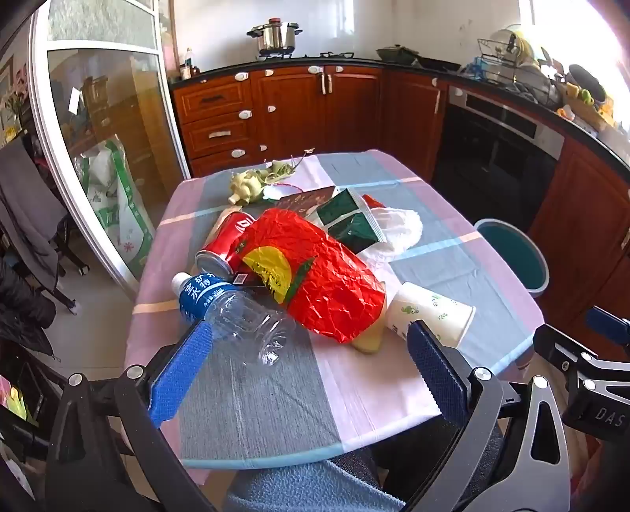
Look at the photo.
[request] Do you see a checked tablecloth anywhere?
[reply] yes
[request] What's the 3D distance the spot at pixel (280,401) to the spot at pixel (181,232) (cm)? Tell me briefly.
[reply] Around 33.8 cm.
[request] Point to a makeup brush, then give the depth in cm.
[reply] I can't see the makeup brush here.
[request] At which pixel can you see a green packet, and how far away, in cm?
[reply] (349,221), 25.7 cm
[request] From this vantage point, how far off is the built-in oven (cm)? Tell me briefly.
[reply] About 64.2 cm from the camera.
